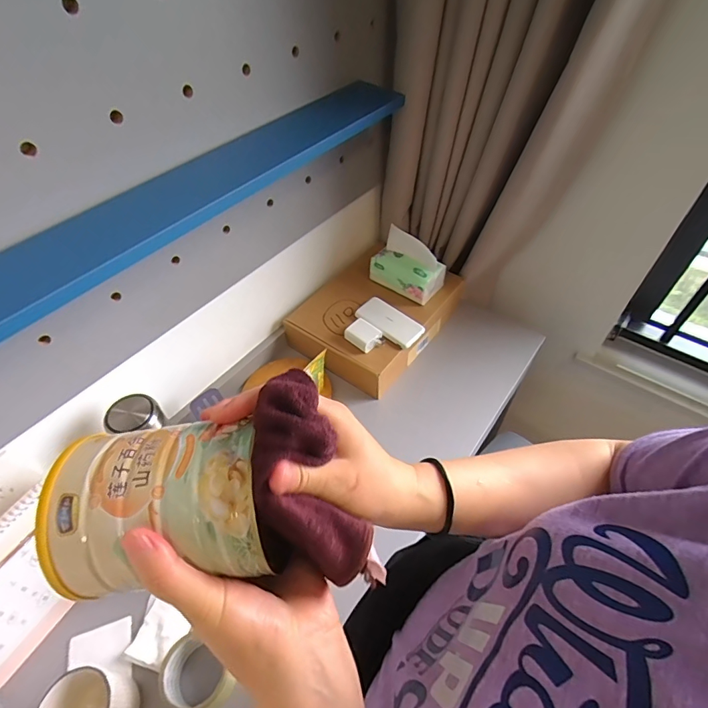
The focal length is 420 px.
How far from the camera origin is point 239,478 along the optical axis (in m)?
0.229

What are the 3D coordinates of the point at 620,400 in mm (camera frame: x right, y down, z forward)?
(702, 123, 1108)

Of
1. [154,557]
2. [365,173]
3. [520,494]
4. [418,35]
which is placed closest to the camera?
[154,557]

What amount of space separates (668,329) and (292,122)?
942mm

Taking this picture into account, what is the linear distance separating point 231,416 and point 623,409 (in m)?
1.175

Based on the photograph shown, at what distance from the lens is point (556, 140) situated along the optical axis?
86.6cm

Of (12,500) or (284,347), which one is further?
(284,347)

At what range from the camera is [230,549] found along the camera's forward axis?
0.228m

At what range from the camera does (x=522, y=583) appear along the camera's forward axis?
0.249 m

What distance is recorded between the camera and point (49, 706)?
0.501 meters

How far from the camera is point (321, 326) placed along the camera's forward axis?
911 millimetres

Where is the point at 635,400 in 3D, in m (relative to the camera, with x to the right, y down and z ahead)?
(0.725, 0.120, 1.085)

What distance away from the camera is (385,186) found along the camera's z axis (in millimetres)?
1005

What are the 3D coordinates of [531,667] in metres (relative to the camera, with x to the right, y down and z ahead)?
(0.089, 0.157, 0.212)

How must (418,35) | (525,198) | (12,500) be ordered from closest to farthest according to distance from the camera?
(12,500) → (418,35) → (525,198)

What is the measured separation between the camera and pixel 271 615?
0.238 meters

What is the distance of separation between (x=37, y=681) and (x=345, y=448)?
691mm

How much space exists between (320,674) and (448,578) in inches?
7.35

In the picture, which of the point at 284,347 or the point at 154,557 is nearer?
the point at 154,557

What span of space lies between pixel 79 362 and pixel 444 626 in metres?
0.575

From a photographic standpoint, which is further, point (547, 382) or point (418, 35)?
point (547, 382)

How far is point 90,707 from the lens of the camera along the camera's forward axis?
0.552 m

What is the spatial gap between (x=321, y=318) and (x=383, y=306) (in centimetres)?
14.0
